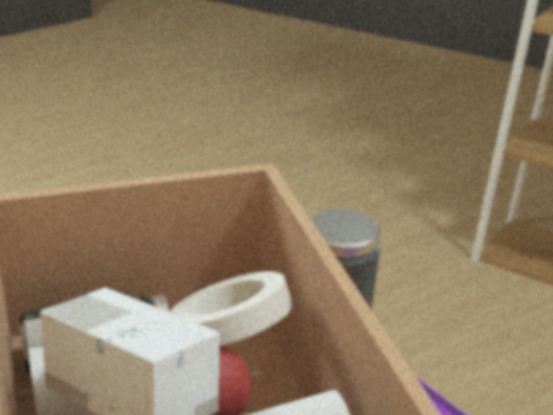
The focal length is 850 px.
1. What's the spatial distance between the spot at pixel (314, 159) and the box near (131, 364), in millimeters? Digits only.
2079
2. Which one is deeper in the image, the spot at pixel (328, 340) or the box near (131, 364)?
spot at pixel (328, 340)
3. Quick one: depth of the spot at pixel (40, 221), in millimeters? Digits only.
827
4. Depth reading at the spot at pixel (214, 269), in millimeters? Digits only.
919
